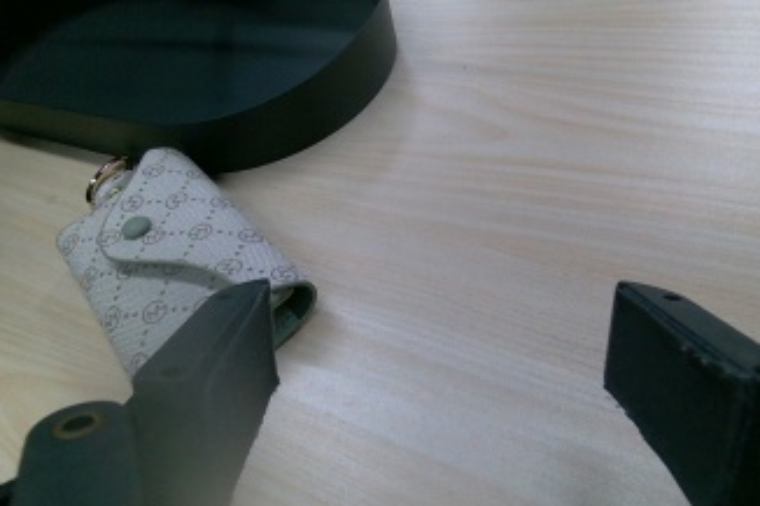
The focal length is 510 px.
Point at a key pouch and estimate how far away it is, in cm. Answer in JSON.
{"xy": [164, 243], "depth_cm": 17.6}
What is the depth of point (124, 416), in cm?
6.4
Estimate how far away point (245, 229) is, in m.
0.179
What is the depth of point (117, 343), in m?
0.168
